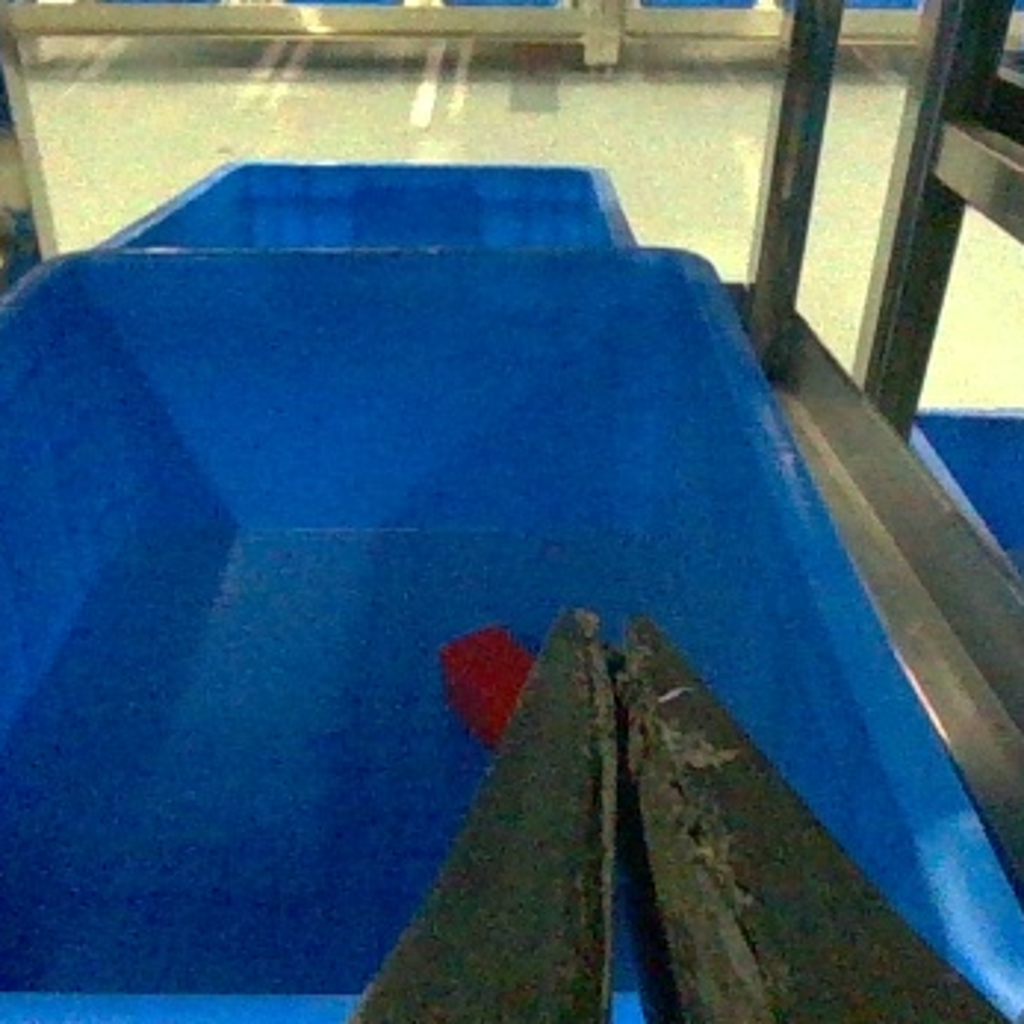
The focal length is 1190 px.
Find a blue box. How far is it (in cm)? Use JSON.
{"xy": [258, 202], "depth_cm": 101.1}
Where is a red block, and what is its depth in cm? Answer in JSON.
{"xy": [488, 665], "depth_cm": 52.5}
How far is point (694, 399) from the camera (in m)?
0.526
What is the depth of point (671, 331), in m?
0.591
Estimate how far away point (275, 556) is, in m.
0.642
